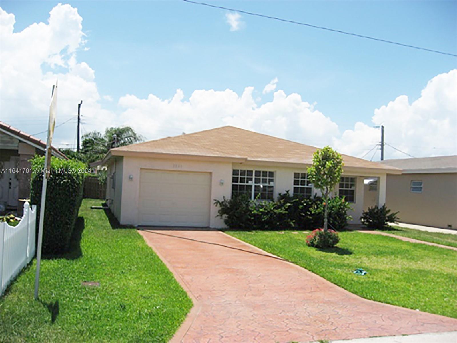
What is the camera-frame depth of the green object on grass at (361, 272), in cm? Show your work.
Opposite edges: (353, 271), (367, 272)
Physical size parallel to the image plane ≈ 31.8 cm
Size in pixels = √((367 − 353)² + (272 − 271)²) = 14 px
Focal length ≈ 420 px
Depth = focal length × physical size ÷ size in pixels = 420 × 31.8 ÷ 14 = 954.0 cm
